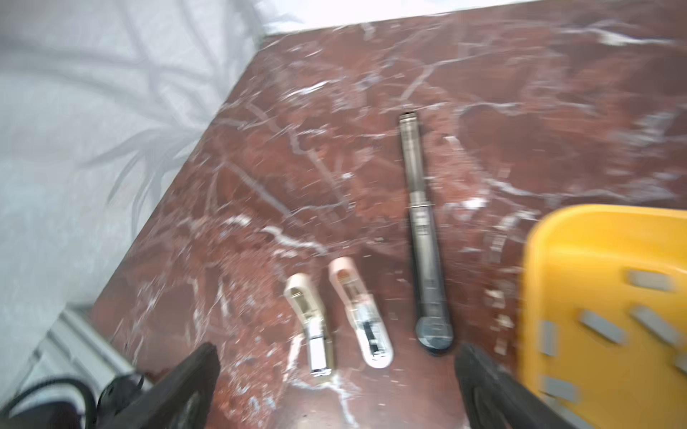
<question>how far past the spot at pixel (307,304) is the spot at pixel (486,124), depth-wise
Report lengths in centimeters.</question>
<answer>6.8cm</answer>
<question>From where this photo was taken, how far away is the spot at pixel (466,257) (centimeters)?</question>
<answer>26.8cm</answer>
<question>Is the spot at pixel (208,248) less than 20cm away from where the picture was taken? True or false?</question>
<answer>False</answer>
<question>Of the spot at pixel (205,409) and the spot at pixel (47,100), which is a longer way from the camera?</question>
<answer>The spot at pixel (47,100)</answer>
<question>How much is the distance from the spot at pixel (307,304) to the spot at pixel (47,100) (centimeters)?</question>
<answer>51.1cm</answer>
